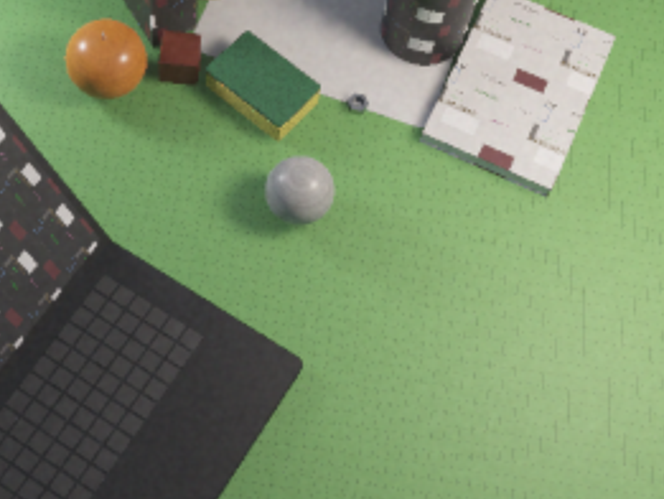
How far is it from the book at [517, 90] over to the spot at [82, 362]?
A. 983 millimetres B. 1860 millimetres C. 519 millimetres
C.
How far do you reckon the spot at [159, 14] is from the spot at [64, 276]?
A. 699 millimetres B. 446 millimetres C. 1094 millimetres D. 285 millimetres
D.
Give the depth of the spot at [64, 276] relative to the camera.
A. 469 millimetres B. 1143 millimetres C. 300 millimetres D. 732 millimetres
B.
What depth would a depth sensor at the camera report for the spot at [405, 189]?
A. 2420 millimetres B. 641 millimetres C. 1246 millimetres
C.
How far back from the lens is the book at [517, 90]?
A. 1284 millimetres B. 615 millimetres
A.
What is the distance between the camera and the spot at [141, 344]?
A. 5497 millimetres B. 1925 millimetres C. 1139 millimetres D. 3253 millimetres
C.
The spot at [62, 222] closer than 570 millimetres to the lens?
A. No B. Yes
A.
